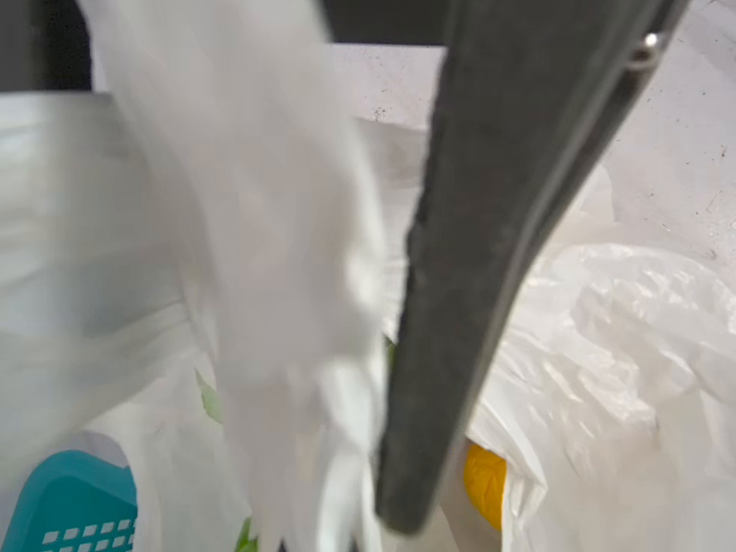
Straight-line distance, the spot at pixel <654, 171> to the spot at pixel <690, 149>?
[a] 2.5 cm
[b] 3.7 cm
a
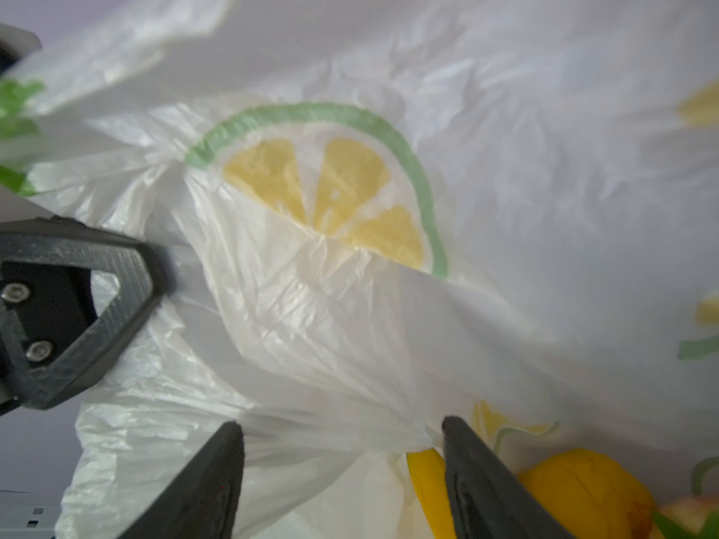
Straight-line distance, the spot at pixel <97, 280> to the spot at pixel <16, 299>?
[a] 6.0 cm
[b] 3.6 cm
b
